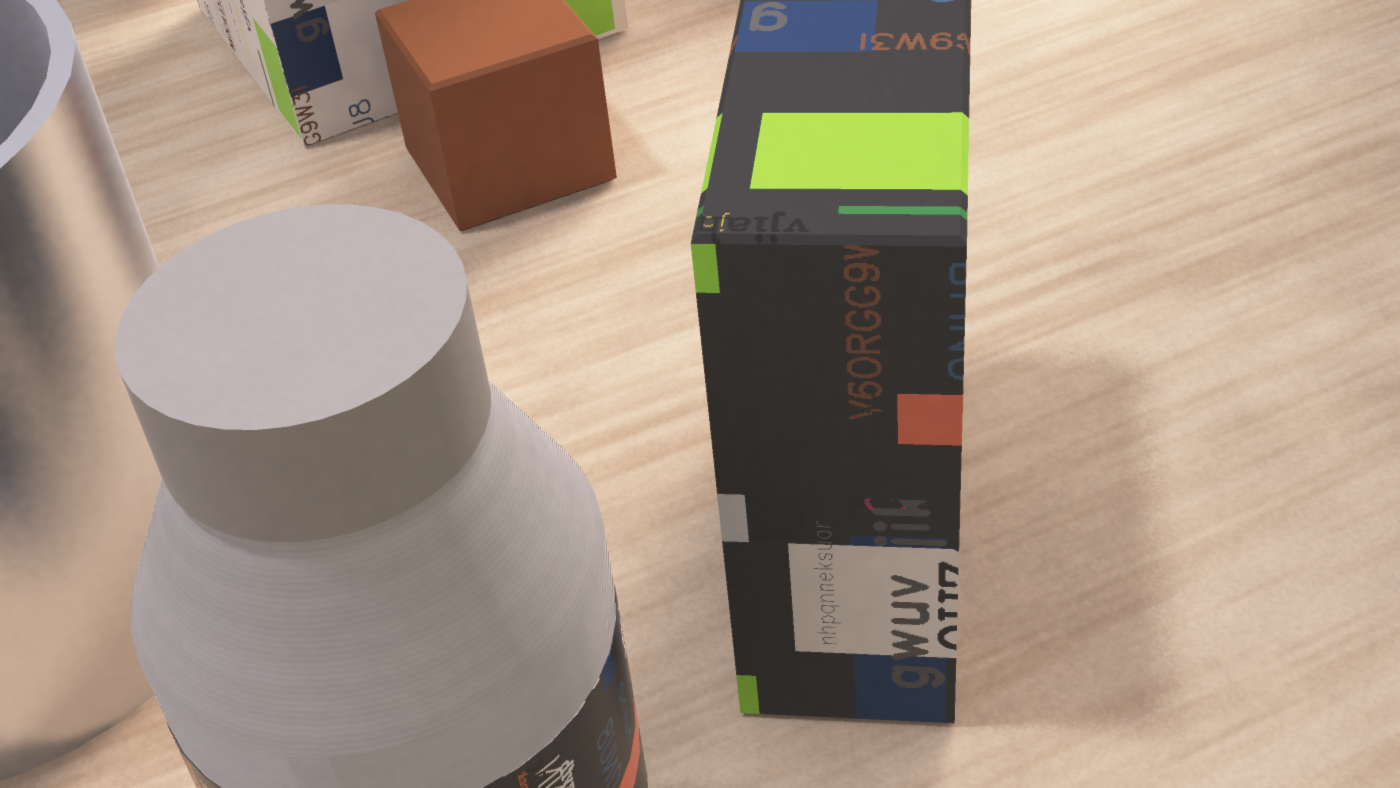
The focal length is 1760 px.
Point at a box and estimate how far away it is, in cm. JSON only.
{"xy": [839, 351], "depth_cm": 19.5}
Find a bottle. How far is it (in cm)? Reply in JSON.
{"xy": [361, 526], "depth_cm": 14.8}
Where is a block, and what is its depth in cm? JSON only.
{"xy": [498, 102], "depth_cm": 31.6}
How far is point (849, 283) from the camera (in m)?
0.19
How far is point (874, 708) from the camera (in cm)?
23.7
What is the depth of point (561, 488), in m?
0.17
